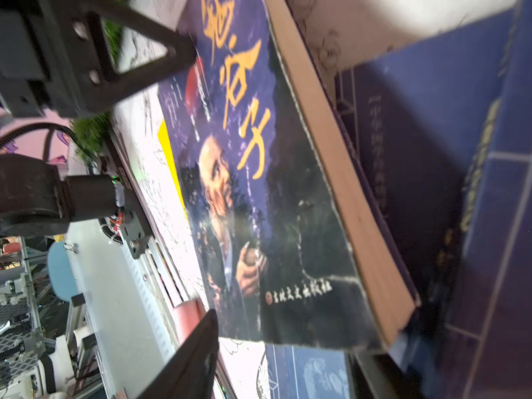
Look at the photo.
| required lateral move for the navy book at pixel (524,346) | right |
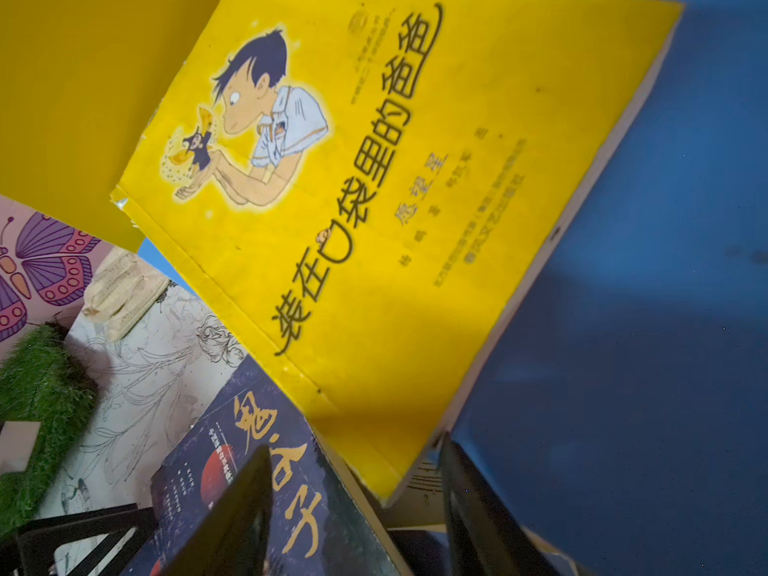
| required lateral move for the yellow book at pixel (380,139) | right |
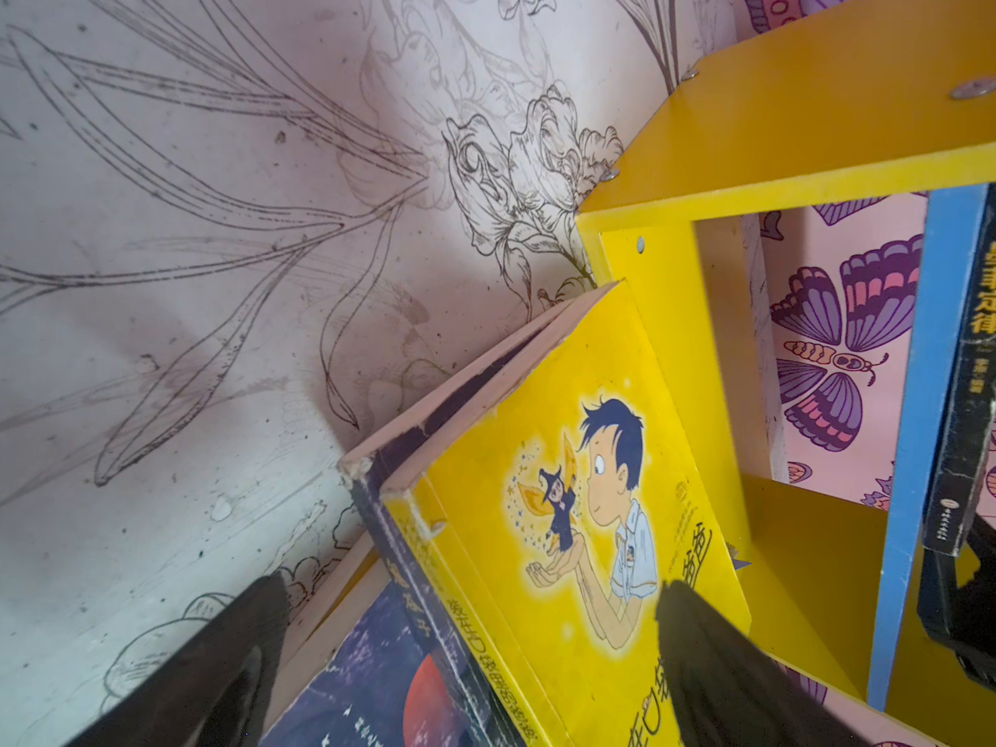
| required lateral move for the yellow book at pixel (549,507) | right |
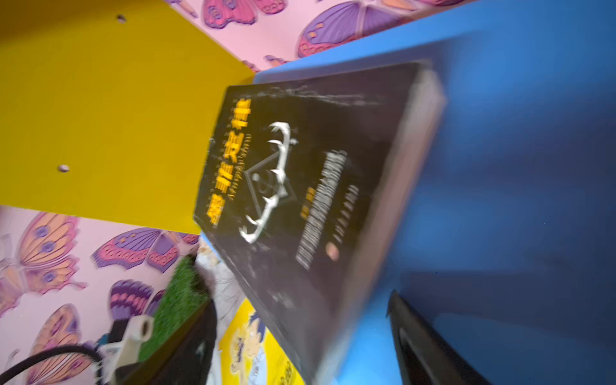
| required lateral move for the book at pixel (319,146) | right |
